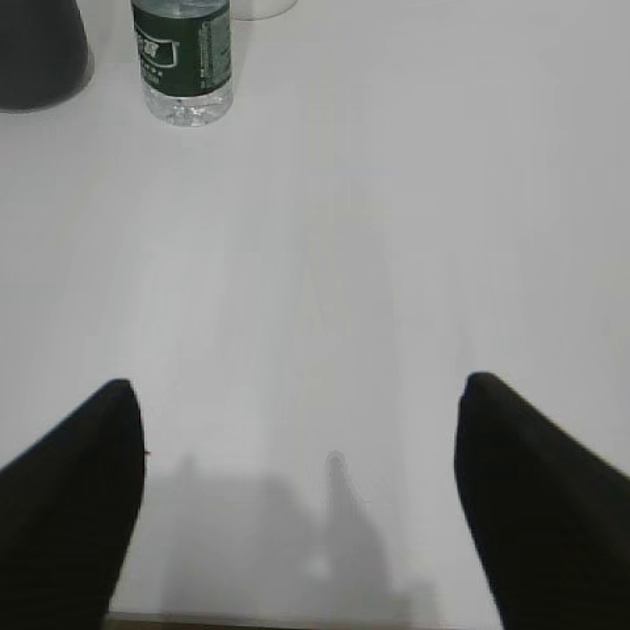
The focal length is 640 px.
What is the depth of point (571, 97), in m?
0.454
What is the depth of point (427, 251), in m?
0.364
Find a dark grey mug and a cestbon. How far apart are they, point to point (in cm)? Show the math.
Dark grey mug: pixel (8, 54), depth ≈ 37.4 cm
Cestbon: pixel (181, 59), depth ≈ 36.9 cm
Offset across the image ≈ 10.0 cm
Depth offset = 37.4 - 36.9 = 0.5 cm
Total distance = √(offset across the image² + depth offset²) = √(10.0² + 0.5²) = 10.0 cm
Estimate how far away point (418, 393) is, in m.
0.312
